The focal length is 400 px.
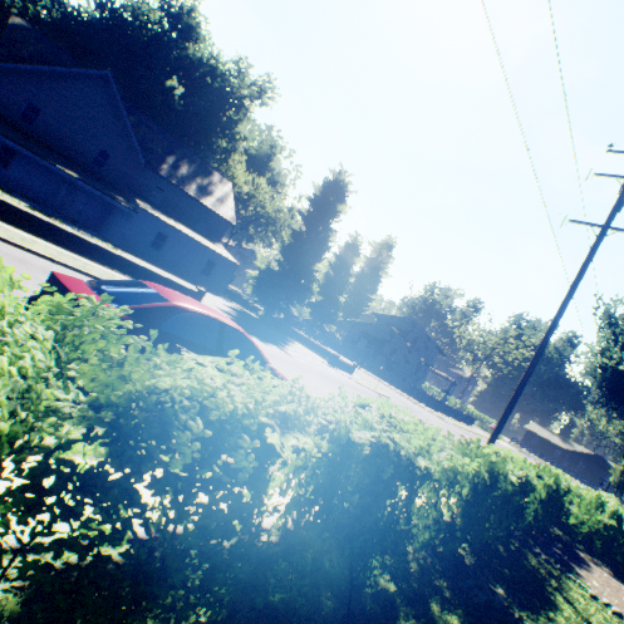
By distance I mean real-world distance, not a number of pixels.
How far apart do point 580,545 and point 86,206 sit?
38.3 metres

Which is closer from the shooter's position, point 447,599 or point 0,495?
point 0,495

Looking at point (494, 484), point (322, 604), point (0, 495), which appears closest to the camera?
point (0, 495)

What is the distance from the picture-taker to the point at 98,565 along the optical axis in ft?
7.07

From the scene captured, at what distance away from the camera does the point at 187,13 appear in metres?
47.9

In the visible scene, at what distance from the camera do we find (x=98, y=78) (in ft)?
104

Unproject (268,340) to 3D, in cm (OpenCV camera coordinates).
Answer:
(-241, 165, 2295)

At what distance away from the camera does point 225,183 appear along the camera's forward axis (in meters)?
45.2

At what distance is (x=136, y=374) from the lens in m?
1.76

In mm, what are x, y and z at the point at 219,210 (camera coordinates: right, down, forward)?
(-9221, -10244, 41400)

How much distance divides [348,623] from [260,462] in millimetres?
2223

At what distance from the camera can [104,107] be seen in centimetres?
3250

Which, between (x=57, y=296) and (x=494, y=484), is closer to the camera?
(x=57, y=296)

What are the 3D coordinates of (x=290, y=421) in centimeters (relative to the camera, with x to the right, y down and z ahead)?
(-14, 77, 283)

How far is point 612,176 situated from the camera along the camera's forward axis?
11.8 metres

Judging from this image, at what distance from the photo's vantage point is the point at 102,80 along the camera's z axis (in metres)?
31.8

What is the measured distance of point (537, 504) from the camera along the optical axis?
1080 centimetres

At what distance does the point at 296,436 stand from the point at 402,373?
51.5m

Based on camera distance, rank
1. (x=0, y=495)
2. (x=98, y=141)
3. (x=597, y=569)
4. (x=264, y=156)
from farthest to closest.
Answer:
(x=264, y=156) → (x=98, y=141) → (x=597, y=569) → (x=0, y=495)

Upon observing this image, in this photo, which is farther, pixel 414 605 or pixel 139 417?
pixel 414 605

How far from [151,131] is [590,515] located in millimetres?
42383

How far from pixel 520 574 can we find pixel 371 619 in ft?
17.1

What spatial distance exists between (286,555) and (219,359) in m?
2.54
